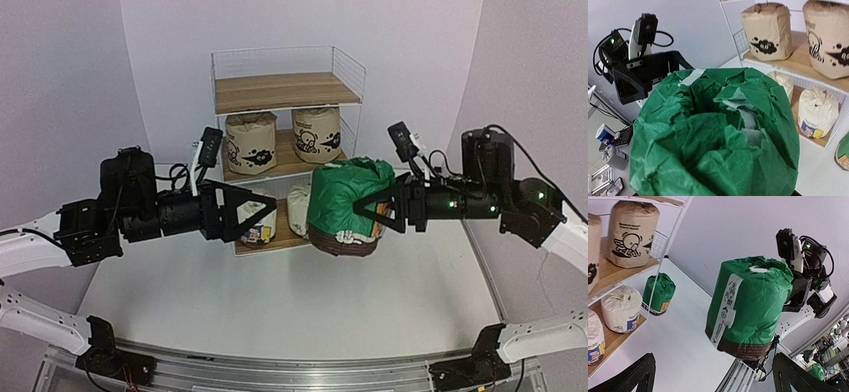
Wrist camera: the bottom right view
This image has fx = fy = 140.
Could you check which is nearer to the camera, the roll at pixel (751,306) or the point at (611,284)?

the roll at pixel (751,306)

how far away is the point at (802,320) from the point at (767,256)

34.6 centimetres

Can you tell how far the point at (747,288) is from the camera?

14.6 centimetres

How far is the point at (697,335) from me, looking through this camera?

53.9 centimetres

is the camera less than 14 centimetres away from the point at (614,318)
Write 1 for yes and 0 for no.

0

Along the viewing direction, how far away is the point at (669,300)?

49.5 centimetres

